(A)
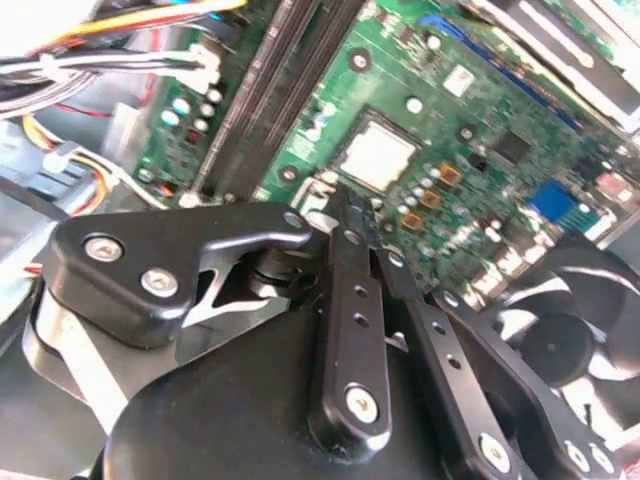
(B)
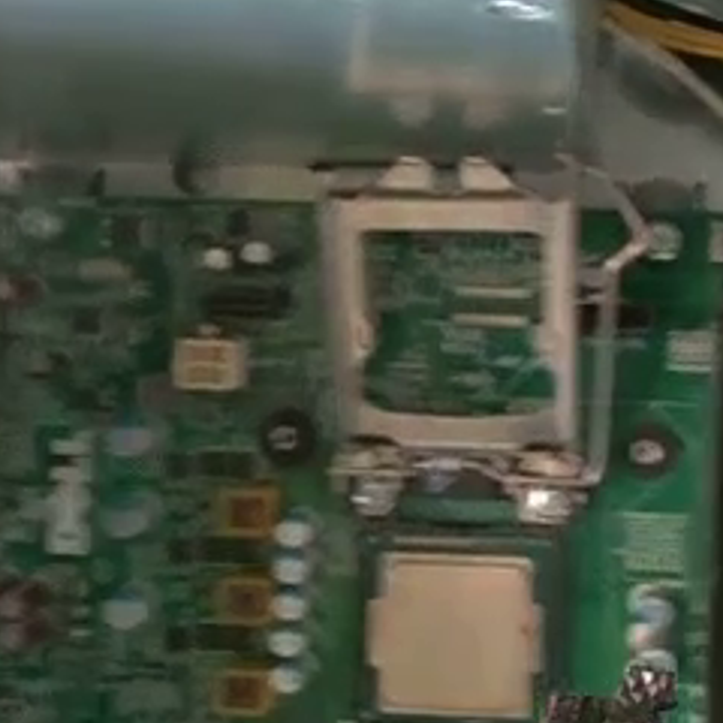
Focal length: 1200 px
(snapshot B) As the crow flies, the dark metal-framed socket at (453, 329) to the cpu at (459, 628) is 6 centimetres.
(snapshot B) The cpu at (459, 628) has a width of 4 centimetres.
